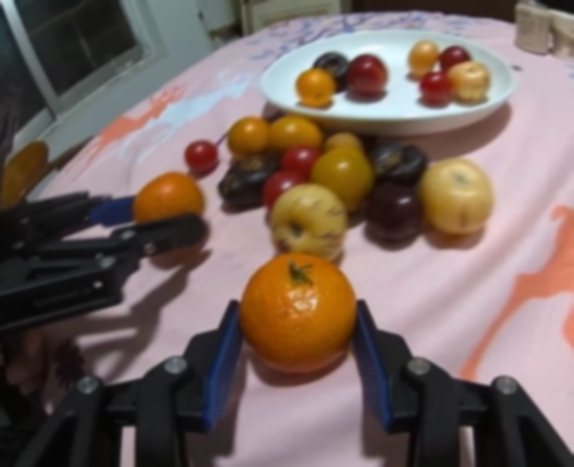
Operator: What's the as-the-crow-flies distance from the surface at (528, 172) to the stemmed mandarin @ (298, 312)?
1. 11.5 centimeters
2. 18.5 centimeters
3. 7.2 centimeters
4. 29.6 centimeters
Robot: 2.
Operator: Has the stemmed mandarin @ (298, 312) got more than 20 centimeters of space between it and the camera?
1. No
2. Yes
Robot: 1.
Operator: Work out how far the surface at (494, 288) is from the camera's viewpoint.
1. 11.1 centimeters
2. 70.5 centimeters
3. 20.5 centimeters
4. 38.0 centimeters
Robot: 1.
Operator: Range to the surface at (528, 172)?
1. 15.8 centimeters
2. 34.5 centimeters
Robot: 1.
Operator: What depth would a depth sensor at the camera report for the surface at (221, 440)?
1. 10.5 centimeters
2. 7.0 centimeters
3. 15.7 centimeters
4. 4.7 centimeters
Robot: 1.
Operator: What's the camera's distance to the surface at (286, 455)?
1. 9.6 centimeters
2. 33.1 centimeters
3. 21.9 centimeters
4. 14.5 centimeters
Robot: 1.
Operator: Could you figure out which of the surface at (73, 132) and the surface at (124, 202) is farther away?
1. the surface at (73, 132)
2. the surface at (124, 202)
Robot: 1.
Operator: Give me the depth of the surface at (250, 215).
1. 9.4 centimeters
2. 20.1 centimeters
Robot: 2.
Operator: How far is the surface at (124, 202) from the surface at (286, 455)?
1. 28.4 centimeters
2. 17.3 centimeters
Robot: 2.
